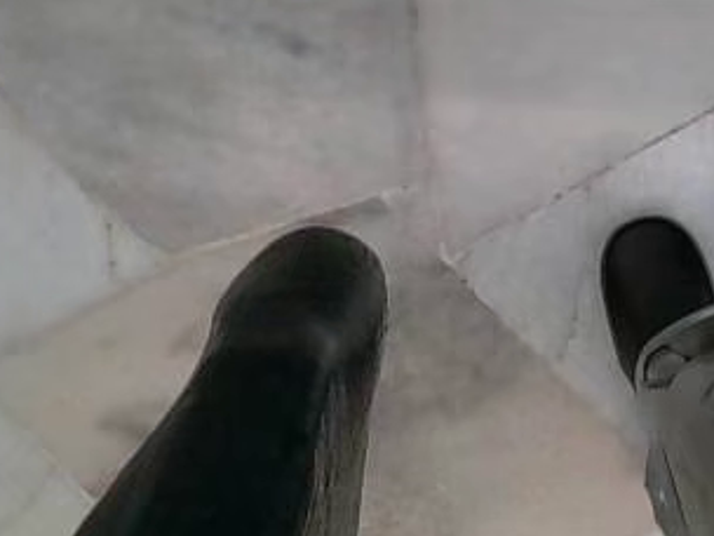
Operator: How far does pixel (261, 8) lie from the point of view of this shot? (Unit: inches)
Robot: Roughly 25.6 in.
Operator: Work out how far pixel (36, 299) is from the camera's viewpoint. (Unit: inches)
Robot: Roughly 28.2 in.
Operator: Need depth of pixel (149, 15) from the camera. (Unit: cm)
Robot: Roughly 66.9 cm.
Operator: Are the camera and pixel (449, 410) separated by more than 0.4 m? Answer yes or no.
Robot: Yes.
